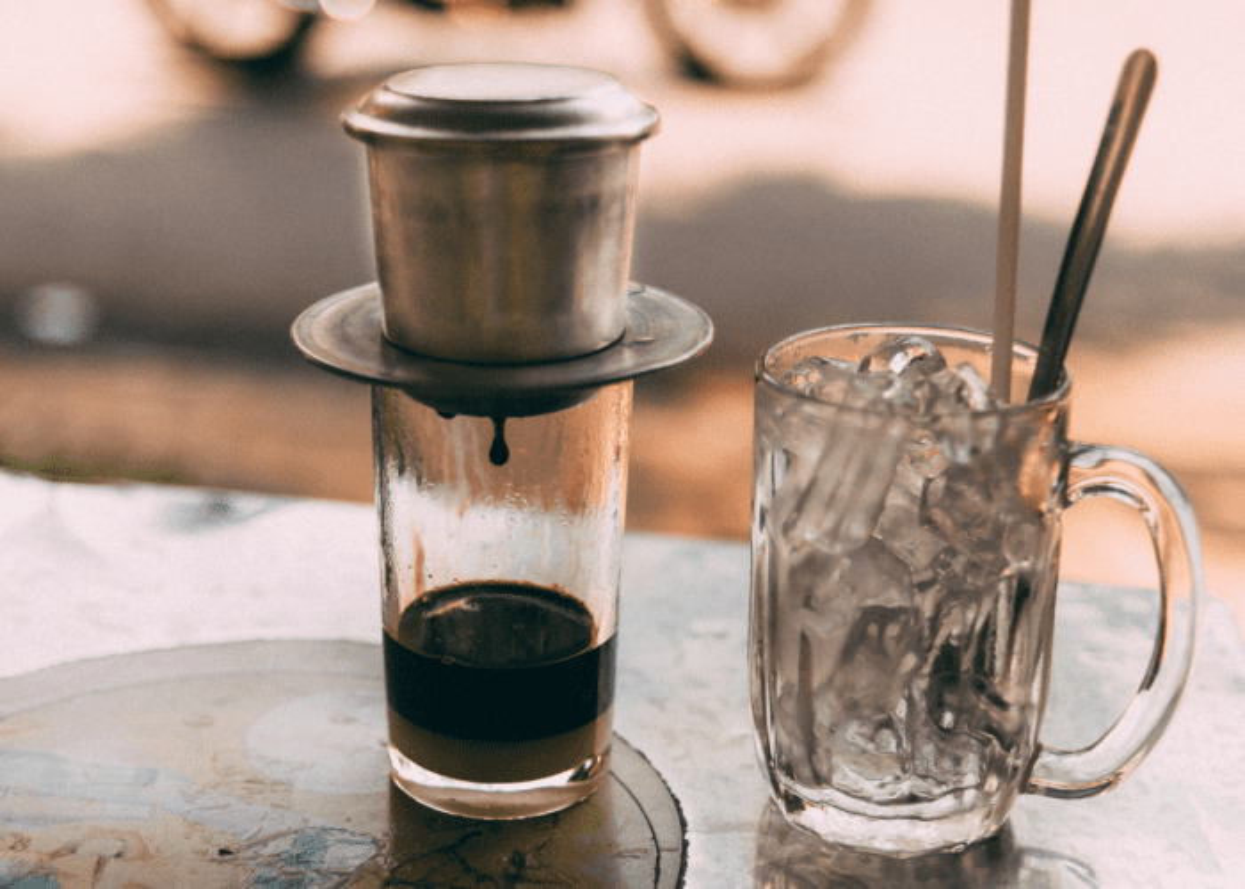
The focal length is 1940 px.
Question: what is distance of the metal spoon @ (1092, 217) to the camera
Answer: Maybe 42.2 centimeters.

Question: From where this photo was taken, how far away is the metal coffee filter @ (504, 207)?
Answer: Close to 41.0 centimeters.

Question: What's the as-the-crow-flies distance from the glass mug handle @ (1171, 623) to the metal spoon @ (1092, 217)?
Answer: I'd say 9.8 centimeters.

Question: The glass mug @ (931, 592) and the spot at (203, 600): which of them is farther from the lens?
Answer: I think the spot at (203, 600).

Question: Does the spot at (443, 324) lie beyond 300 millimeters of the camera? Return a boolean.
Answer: True

